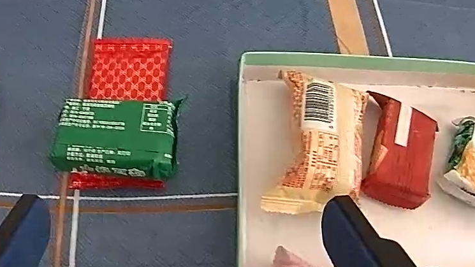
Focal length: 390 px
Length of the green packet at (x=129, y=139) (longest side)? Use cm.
It comes to about 7.2 centimetres.
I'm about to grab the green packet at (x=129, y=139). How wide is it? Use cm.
Close to 4.4 centimetres.
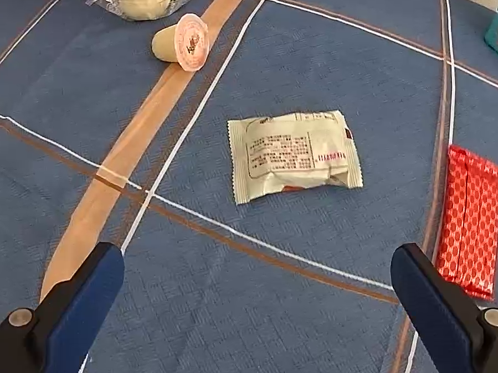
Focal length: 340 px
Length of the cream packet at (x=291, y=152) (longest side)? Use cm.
It comes to about 8.6 centimetres.
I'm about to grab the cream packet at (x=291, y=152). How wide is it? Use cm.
Close to 5.3 centimetres.
